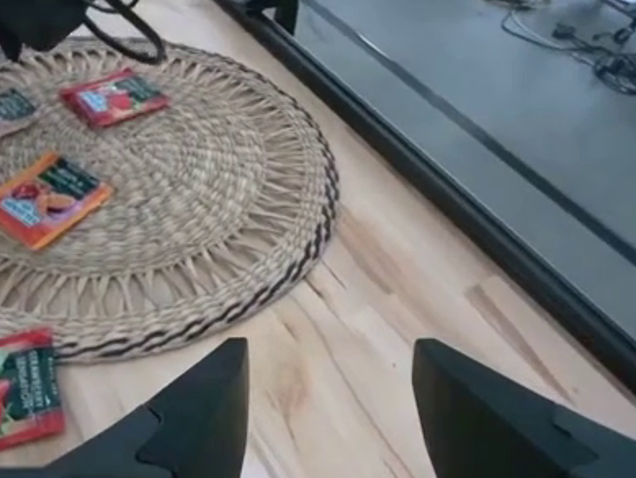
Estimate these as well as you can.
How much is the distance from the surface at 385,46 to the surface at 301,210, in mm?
2345 millimeters

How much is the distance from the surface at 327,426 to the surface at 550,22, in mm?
3335 millimeters

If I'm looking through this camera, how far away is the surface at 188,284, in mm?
357 millimeters

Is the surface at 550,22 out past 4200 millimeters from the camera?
No

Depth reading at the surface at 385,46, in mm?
2573 millimeters

